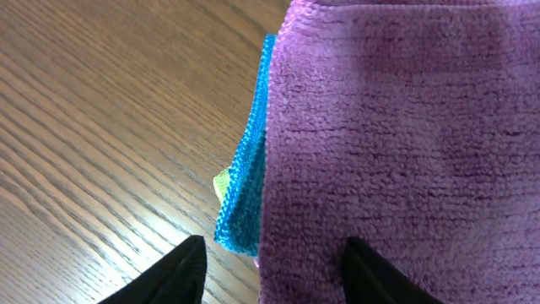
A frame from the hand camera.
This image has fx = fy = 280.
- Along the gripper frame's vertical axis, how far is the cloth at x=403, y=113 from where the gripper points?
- up by 1.6 inches
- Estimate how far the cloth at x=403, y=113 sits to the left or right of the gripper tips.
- right by 2.0 inches
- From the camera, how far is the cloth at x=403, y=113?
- 4.0 inches
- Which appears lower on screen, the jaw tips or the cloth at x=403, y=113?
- the jaw tips
